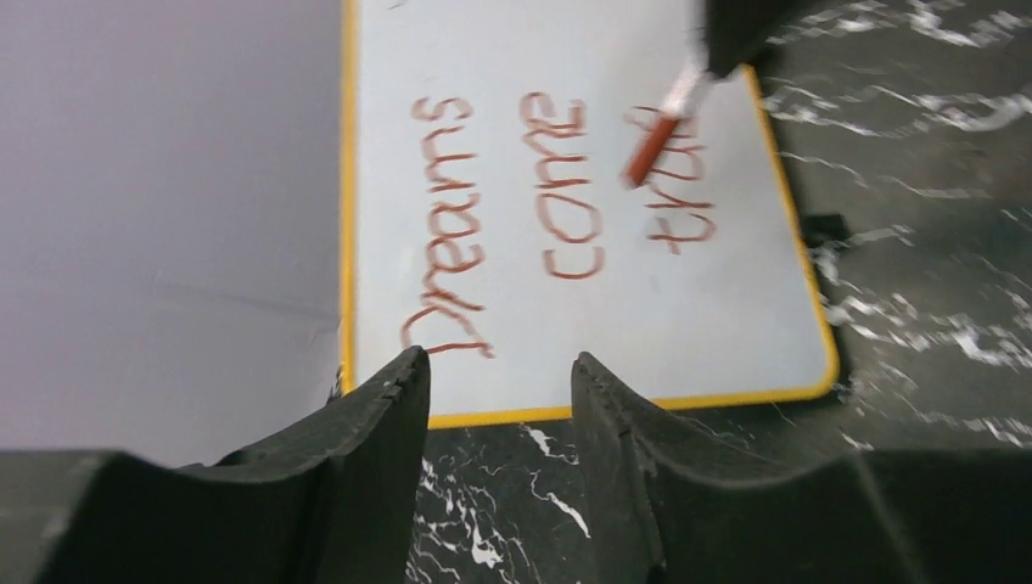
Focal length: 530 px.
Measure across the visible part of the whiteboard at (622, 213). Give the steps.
True span: about 27.1 cm
Edge pixels: (354, 213), (794, 213)
Span in the image = 794 - 354 = 440 px
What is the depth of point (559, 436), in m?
0.46
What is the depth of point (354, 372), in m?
0.25
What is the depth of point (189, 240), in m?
0.59
